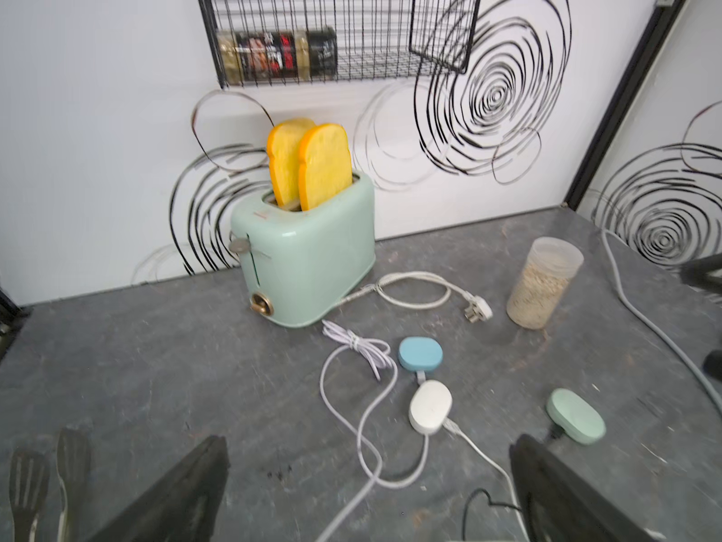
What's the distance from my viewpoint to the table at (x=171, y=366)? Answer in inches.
16.7 in or so.
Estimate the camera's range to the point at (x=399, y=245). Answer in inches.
About 24.8 in.
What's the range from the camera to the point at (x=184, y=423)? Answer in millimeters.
The point at (x=184, y=423) sits about 368 mm away.
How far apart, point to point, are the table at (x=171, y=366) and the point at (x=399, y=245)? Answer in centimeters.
Estimated: 43.5 cm.
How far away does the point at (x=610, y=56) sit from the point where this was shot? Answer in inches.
The point at (x=610, y=56) sits about 23.6 in away.
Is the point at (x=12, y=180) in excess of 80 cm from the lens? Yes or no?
no
